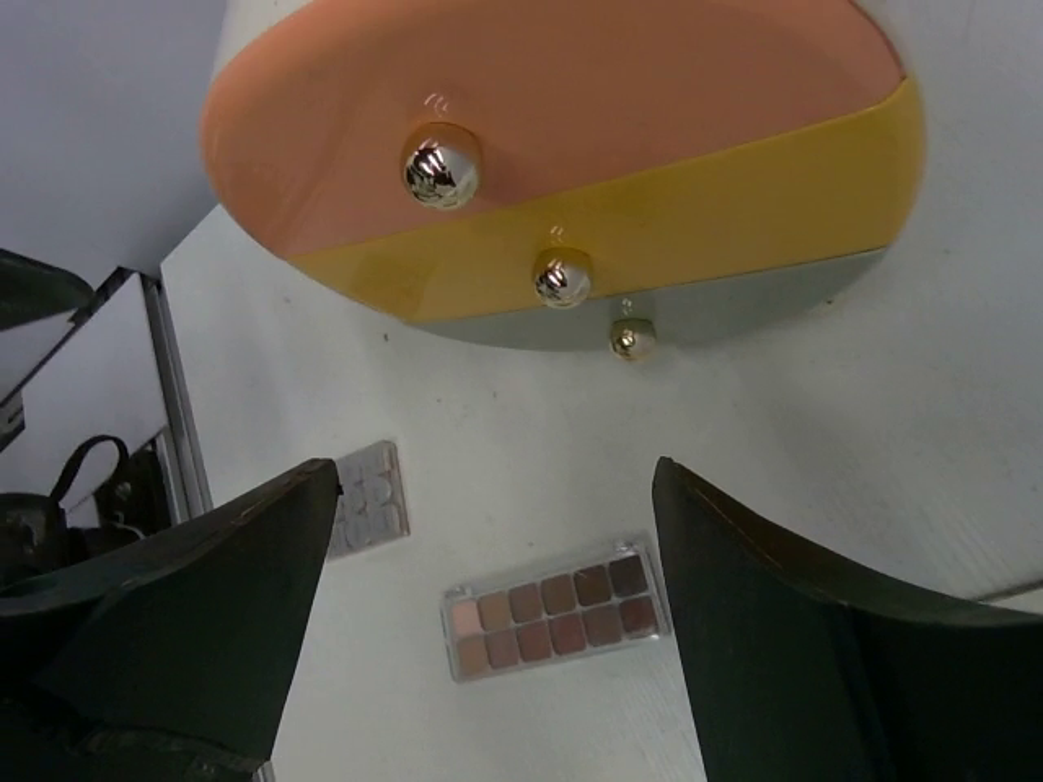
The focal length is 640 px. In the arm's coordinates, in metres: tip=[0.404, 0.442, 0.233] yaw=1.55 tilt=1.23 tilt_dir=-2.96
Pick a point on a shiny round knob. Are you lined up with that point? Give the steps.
Shiny round knob: pixel (444, 155)
Spot straight below the gripper: (708, 534)
Error right in the picture: about -0.009 m
Error up in the picture: about 0.081 m
Picture right, in the arm's axes = (cos(yaw), sin(yaw)) = (cos(1.55), sin(1.55)) = (0.021, 1.000)
Picture up, in the arm's axes = (-sin(yaw), cos(yaw)) = (-1.000, 0.021)
Move = error right * picture right + error up * picture up = -0.009 * (0.021, 1.000) + 0.081 * (-1.000, 0.021) = (-0.081, -0.007) m
Target = tip + move = (0.404, 0.442) + (-0.081, -0.007) = (0.323, 0.435) m
Distance to move = sqrt((-0.081)^2 + (-0.007)^2) = 0.081 m
Lined up (within 0.02 m)? 0.081 >= 0.02, so no
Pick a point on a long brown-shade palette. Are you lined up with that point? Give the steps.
Long brown-shade palette: pixel (592, 603)
Spot straight below the gripper: (708, 534)
Error right in the picture: about -0.063 m
Error up in the picture: about -0.034 m
Picture right, in the arm's axes = (cos(yaw), sin(yaw)) = (cos(1.55), sin(1.55)) = (0.021, 1.000)
Picture up, in the arm's axes = (-sin(yaw), cos(yaw)) = (-1.000, 0.021)
Move = error right * picture right + error up * picture up = -0.063 * (0.021, 1.000) + (-0.034) * (-1.000, 0.021) = (0.033, -0.064) m
Target = tip + move = (0.404, 0.442) + (0.033, -0.064) = (0.437, 0.378) m
Distance to move = sqrt(0.033^2 + (-0.064)^2) = 0.072 m
Lined up (within 0.02 m)? 0.072 >= 0.02, so no
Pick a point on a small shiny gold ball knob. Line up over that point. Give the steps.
Small shiny gold ball knob: pixel (631, 338)
Spot straight below the gripper: (708, 534)
Error right in the picture: about -0.013 m
Error up in the picture: about 0.085 m
Picture right, in the arm's axes = (cos(yaw), sin(yaw)) = (cos(1.55), sin(1.55)) = (0.021, 1.000)
Picture up, in the arm's axes = (-sin(yaw), cos(yaw)) = (-1.000, 0.021)
Move = error right * picture right + error up * picture up = -0.013 * (0.021, 1.000) + 0.085 * (-1.000, 0.021) = (-0.085, -0.011) m
Target = tip + move = (0.404, 0.442) + (-0.085, -0.011) = (0.319, 0.431) m
Distance to move = sqrt((-0.085)^2 + (-0.011)^2) = 0.086 m
Lined up already (within 0.02 m)? 0.086 >= 0.02, so no
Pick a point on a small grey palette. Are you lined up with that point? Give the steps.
Small grey palette: pixel (370, 520)
Spot straight below the gripper: (708, 534)
Error right in the picture: about -0.216 m
Error up in the picture: about 0.015 m
Picture right, in the arm's axes = (cos(yaw), sin(yaw)) = (cos(1.55), sin(1.55)) = (0.021, 1.000)
Picture up, in the arm's axes = (-sin(yaw), cos(yaw)) = (-1.000, 0.021)
Move = error right * picture right + error up * picture up = -0.216 * (0.021, 1.000) + 0.015 * (-1.000, 0.021) = (-0.020, -0.216) m
Target = tip + move = (0.404, 0.442) + (-0.020, -0.216) = (0.384, 0.226) m
Distance to move = sqrt((-0.020)^2 + (-0.216)^2) = 0.217 m
Lined up (within 0.02 m)? 0.217 >= 0.02, so no
